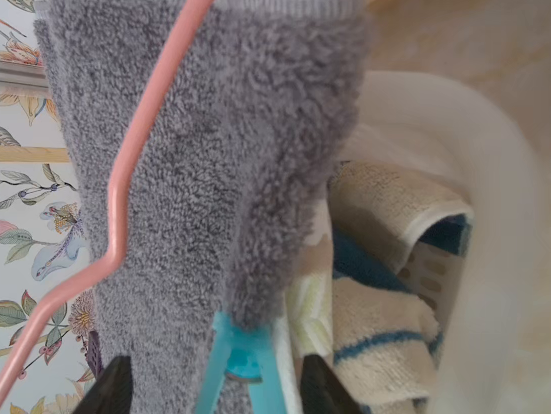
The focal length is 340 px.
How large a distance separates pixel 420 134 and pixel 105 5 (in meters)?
0.104

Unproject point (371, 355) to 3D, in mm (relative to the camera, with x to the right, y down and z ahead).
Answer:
(35, 53, 143)

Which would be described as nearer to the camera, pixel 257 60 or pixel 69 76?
pixel 257 60

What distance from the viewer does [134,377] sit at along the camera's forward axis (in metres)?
0.158

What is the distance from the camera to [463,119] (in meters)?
0.093

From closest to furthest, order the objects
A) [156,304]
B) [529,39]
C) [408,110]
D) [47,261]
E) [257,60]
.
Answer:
[257,60], [408,110], [156,304], [529,39], [47,261]

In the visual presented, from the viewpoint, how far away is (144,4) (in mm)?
92

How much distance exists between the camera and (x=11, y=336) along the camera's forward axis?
553 mm

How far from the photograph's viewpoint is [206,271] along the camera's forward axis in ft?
0.366

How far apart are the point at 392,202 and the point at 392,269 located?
4.0cm

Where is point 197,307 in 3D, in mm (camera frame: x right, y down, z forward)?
(-28, 33, 118)

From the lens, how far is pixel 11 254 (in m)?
0.560

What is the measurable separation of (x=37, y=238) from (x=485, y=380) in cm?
71.6

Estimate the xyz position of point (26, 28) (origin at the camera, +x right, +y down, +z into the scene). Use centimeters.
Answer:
(-39.8, -26.6, 46.7)

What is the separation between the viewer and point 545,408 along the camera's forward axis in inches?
7.07

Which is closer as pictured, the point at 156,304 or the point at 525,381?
the point at 156,304

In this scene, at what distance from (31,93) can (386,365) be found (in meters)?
0.746

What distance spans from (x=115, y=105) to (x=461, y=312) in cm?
11.8

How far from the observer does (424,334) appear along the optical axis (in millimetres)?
152

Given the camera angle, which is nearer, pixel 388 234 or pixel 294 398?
pixel 294 398

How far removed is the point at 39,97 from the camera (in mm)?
604

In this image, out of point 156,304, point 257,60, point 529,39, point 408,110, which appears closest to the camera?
point 257,60

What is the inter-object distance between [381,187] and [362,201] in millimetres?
13
